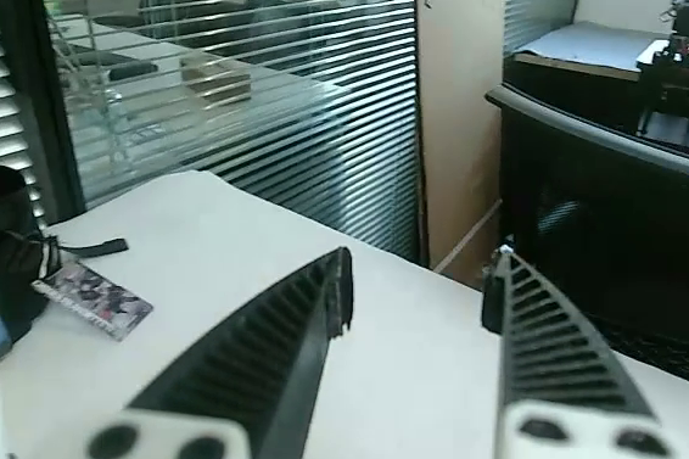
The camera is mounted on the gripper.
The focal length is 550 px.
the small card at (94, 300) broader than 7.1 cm no
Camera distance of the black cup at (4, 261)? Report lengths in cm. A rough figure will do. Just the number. 48
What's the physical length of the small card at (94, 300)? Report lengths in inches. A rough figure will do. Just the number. 4
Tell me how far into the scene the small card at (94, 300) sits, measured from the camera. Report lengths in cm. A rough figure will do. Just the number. 53
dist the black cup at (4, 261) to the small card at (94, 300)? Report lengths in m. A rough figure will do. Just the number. 0.09
